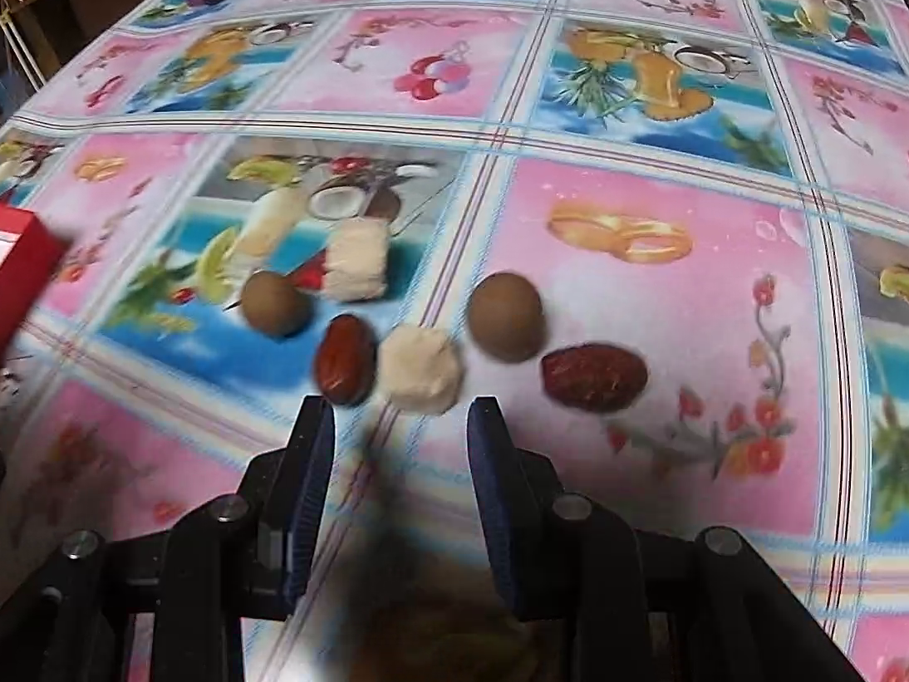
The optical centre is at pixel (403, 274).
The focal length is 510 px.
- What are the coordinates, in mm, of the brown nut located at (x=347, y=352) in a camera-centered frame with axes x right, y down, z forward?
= (-15, 22, 147)
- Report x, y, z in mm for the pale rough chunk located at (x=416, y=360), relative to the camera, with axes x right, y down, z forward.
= (5, 23, 142)
